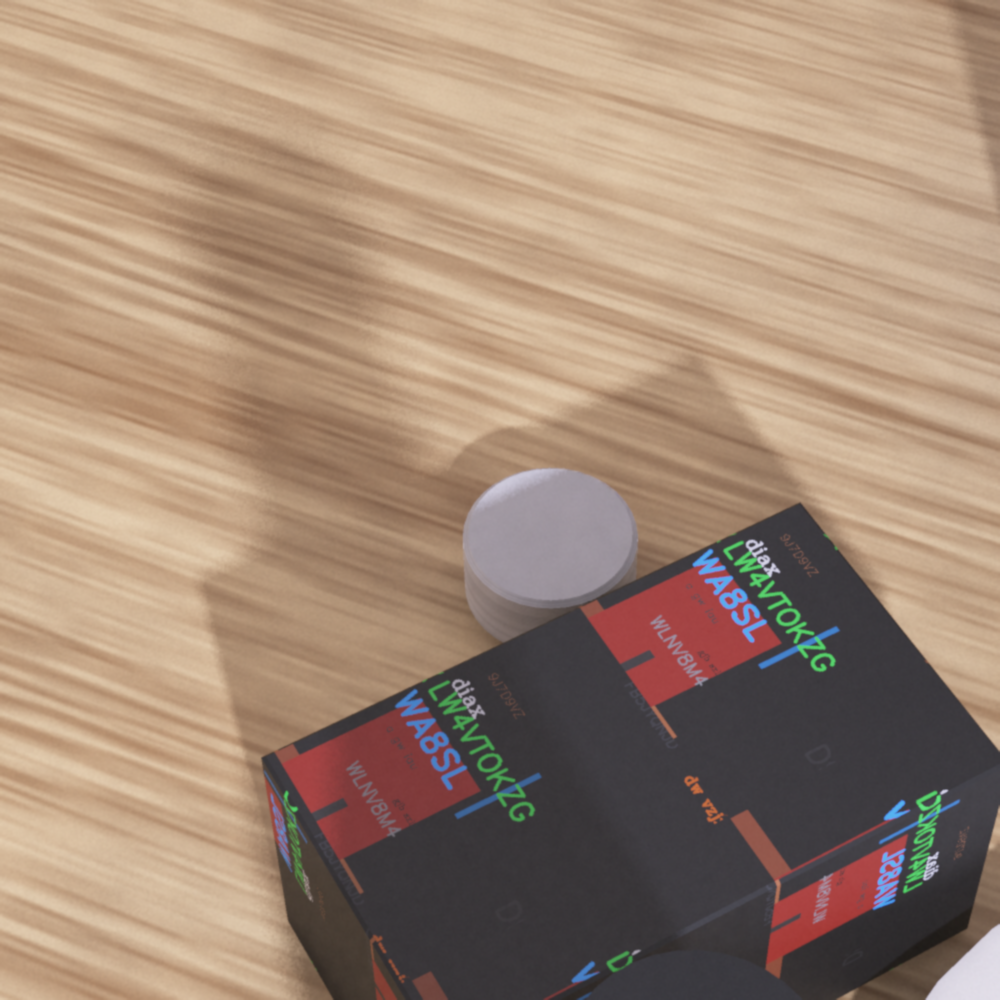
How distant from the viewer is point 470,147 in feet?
2.297

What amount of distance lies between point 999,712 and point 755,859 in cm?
11.9

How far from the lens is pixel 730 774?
0.503 metres

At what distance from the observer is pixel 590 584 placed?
1.927 ft

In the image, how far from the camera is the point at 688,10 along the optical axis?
73.1 centimetres

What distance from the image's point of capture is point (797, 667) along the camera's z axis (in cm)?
51.8

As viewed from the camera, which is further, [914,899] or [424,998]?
[914,899]

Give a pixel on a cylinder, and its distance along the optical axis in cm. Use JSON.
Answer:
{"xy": [545, 548], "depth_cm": 59.4}

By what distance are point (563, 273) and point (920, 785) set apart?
214 mm

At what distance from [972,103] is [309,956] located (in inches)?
11.96

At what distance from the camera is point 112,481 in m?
0.634

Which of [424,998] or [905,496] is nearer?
[424,998]

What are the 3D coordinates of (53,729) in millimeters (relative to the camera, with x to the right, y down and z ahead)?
(-100, 51, 591)

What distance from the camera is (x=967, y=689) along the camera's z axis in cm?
59.4

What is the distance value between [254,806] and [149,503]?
0.089m

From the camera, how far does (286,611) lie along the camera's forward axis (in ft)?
2.000

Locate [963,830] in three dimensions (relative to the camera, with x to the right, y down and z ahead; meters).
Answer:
(0.091, 0.065, 0.516)

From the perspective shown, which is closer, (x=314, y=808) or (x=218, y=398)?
(x=314, y=808)
